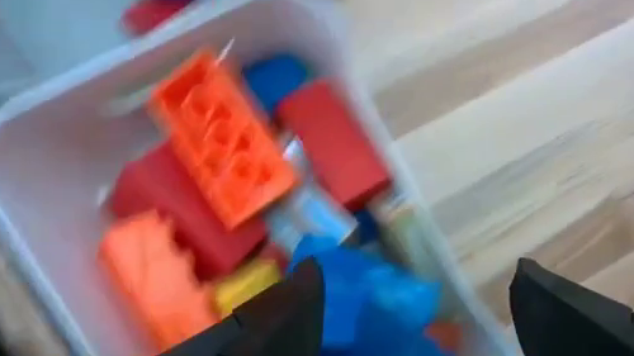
How wide does the hand have to open to take the block? Measure in centimeters. Leave out the unit. 3.8
Determine the distance from the block near (260, 195) to the white tray near (45, 143). Measure in centimeters. Leave out the unit. 8.1
Length of the block (longest side)? Measure in centimeters. Leave out the unit. 6.5
